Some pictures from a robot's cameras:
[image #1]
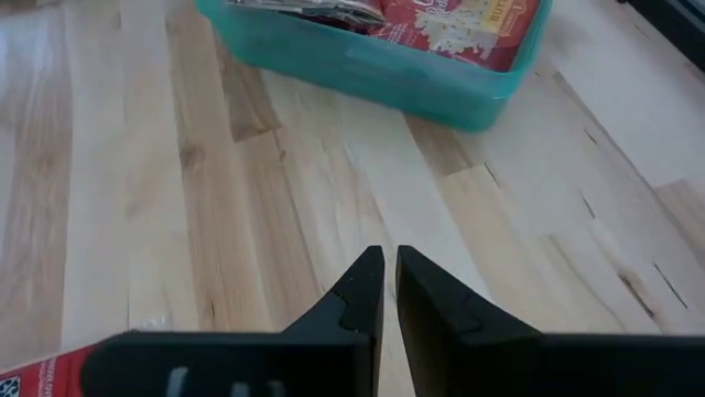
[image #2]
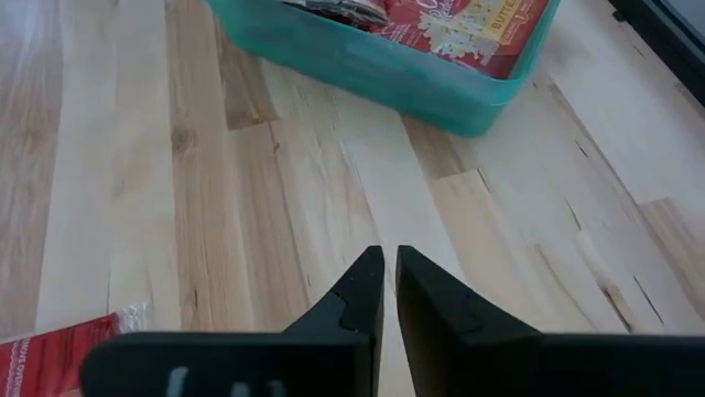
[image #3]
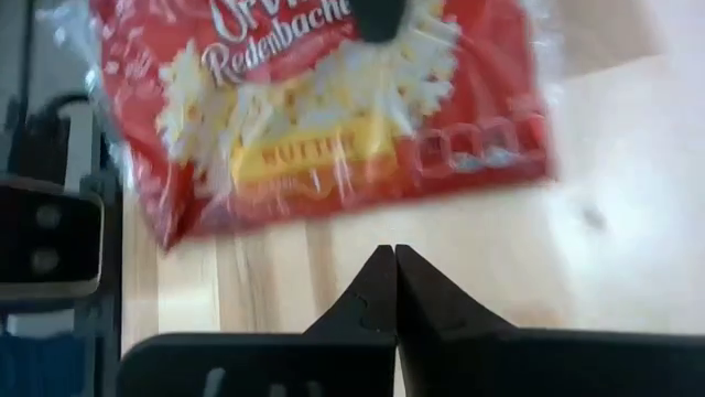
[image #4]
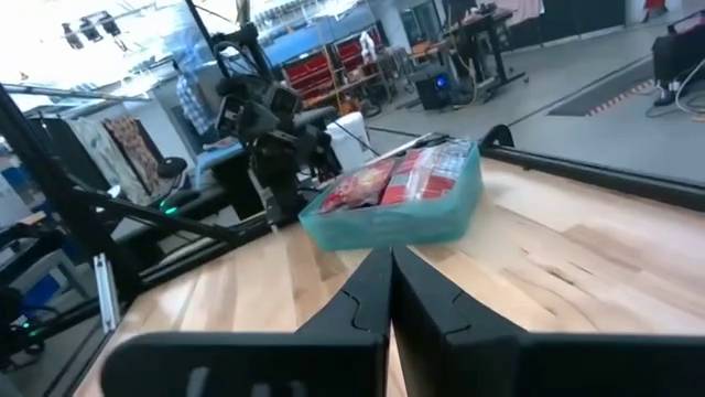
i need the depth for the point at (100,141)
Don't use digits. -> Four hundred fifty-one centimetres
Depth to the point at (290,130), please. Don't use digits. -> Sixty centimetres
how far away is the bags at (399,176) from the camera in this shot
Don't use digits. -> Fifty-two centimetres
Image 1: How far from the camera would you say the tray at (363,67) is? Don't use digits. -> Twenty-six centimetres
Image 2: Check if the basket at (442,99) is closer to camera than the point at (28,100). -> Yes
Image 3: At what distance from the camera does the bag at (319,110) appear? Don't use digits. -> Fifteen centimetres
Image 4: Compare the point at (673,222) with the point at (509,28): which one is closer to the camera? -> The point at (673,222)
